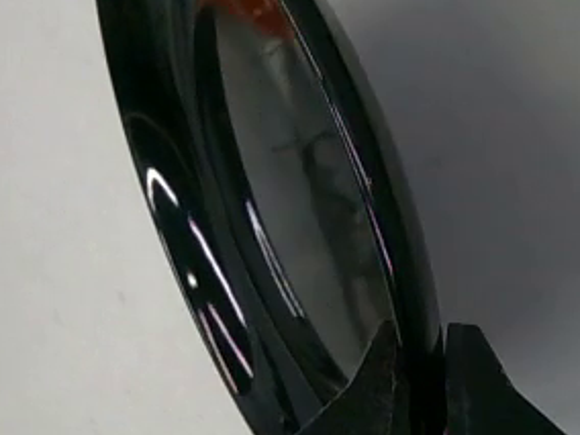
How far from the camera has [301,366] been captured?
0.200 m

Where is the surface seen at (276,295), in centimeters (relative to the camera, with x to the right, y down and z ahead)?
(-0.3, 1.9, 20.2)

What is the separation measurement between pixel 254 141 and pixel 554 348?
0.295 ft

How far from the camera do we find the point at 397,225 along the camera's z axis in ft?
0.398

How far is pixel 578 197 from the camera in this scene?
18.3 cm

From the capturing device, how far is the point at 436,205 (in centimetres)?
21.2

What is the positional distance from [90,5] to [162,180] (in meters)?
0.108

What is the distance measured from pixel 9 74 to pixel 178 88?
167mm

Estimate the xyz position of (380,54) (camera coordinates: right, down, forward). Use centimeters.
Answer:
(2.5, -4.4, 21.6)

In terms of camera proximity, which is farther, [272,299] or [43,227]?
[43,227]

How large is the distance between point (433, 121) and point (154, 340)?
0.502ft

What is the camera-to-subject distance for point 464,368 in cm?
11.3

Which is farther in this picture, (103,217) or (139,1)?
(103,217)

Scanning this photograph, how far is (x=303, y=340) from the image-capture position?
0.649ft

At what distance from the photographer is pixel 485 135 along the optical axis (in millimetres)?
198

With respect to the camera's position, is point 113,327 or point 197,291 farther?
point 113,327

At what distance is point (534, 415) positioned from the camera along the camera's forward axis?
0.306 ft

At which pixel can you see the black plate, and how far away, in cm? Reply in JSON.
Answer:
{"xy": [262, 211], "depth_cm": 19.9}
